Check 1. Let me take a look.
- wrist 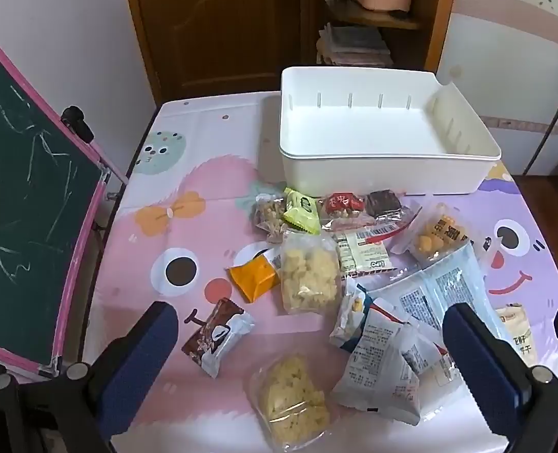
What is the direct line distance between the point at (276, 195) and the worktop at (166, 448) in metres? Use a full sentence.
The distance of the point at (276, 195) from the worktop at (166, 448) is about 0.355 meters.
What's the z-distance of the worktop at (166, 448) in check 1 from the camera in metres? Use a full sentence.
Seen from the camera, the worktop at (166, 448) in check 1 lies at a depth of 0.255 meters.
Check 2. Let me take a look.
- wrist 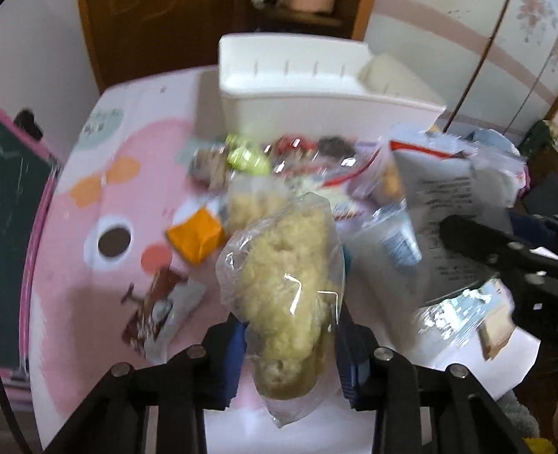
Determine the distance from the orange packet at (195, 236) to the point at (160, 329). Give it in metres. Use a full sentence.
The 3D distance between the orange packet at (195, 236) and the point at (160, 329) comes to 0.087 meters.
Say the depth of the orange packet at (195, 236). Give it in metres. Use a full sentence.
The orange packet at (195, 236) appears at a camera distance of 0.223 meters.
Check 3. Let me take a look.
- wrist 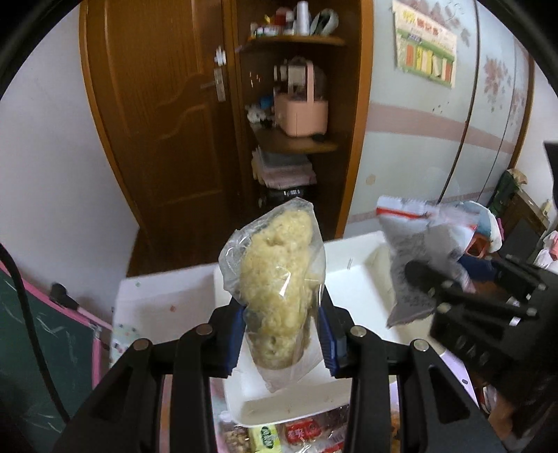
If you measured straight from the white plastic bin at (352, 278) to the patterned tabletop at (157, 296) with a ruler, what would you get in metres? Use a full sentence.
Measured in 3D, the distance from the white plastic bin at (352, 278) to the patterned tabletop at (157, 296) is 0.399 meters.
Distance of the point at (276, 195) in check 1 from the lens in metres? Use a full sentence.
From where the picture was taken, the point at (276, 195) in check 1 is about 0.444 meters away.
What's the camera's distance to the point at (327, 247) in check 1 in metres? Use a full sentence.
In camera coordinates, the point at (327, 247) in check 1 has a depth of 0.361 meters.
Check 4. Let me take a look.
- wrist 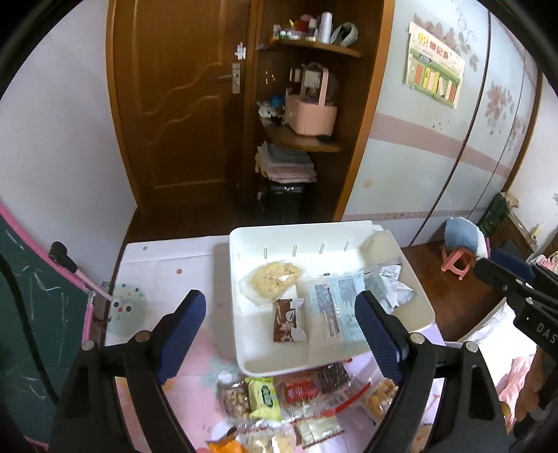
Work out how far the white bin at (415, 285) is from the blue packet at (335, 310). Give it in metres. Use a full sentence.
The 3D distance between the white bin at (415, 285) and the blue packet at (335, 310) comes to 0.154 meters.
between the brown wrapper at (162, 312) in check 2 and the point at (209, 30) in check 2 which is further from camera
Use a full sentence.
Comparing how far the brown wrapper at (162, 312) in check 2 and the point at (209, 30) in check 2 are from the camera, the farther is the point at (209, 30) in check 2.
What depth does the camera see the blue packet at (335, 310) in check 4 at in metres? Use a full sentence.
The blue packet at (335, 310) in check 4 sits 0.334 meters from the camera.
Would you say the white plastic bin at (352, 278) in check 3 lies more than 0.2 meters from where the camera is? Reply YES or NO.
YES
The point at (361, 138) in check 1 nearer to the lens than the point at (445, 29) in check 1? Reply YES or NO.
YES
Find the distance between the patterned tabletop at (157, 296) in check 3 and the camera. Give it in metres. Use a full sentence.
The camera is separated from the patterned tabletop at (157, 296) in check 3 by 0.381 meters.
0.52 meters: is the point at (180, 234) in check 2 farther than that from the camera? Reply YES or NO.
NO
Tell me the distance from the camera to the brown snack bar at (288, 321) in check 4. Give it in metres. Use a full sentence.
From the lens, the brown snack bar at (288, 321) in check 4 is about 0.330 meters away.
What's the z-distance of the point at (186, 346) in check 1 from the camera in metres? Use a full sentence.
The estimated depth of the point at (186, 346) in check 1 from the camera is 0.322 meters.
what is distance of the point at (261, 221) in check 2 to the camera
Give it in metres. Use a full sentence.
The point at (261, 221) in check 2 is at a depth of 0.116 meters.
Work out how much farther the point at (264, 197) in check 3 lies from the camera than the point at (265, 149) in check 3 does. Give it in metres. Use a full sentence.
The range offset of the point at (264, 197) in check 3 beyond the point at (265, 149) in check 3 is 0.404 meters.
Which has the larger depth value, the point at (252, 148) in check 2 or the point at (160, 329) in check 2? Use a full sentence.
Of the point at (252, 148) in check 2 and the point at (160, 329) in check 2, the one sitting further away is the point at (252, 148) in check 2.
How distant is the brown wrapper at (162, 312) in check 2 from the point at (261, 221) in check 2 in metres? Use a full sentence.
The distance of the point at (261, 221) in check 2 from the brown wrapper at (162, 312) in check 2 is about 0.132 meters.
